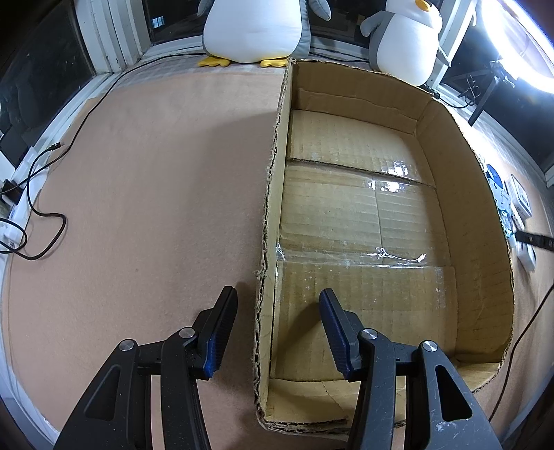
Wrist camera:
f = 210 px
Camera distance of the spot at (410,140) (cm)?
19.7 centimeters
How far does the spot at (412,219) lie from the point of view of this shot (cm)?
15.9 centimeters
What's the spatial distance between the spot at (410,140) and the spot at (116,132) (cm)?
36.8 centimeters
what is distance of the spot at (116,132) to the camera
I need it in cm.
19.4 centimeters
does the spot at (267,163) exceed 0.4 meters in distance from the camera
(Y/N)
N
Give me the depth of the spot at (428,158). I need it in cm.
18.4 centimeters
